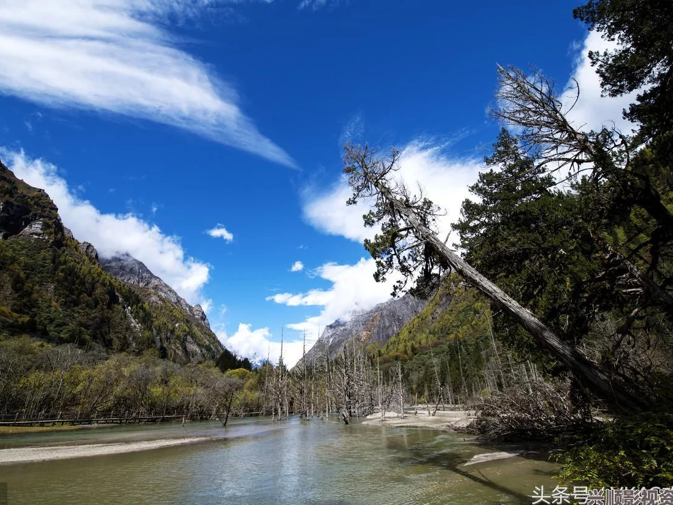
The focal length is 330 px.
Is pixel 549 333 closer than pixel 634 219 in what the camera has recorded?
Yes

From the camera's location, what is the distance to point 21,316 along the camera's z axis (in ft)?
237

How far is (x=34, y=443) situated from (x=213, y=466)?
59.2 feet

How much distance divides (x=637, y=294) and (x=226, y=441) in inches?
1147

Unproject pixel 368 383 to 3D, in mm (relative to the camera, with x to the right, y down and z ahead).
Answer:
(6367, 26656, 68397)

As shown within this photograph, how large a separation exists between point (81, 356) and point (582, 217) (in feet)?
215

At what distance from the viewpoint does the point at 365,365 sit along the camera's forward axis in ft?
251

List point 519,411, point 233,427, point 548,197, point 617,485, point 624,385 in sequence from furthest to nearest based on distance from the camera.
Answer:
point 233,427
point 519,411
point 548,197
point 624,385
point 617,485

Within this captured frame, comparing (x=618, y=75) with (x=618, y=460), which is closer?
(x=618, y=460)

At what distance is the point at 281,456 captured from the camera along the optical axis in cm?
1938

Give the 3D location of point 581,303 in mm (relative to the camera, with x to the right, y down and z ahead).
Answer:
(7238, 1503, 10221)

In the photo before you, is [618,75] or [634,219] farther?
[634,219]

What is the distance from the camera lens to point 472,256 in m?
13.3

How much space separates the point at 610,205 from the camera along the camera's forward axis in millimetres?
10061

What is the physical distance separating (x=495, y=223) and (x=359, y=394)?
51.1 meters

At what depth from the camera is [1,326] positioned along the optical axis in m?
57.1

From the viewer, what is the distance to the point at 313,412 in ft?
239

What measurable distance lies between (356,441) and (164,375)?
4819cm

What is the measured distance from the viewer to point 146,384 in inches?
1935

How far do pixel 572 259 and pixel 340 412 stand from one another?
52031 mm

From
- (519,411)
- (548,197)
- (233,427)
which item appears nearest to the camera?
(548,197)

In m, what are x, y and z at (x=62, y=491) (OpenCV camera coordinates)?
(-9.61, 8.38, 11.25)

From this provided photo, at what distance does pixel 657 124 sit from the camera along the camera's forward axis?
27.2 feet
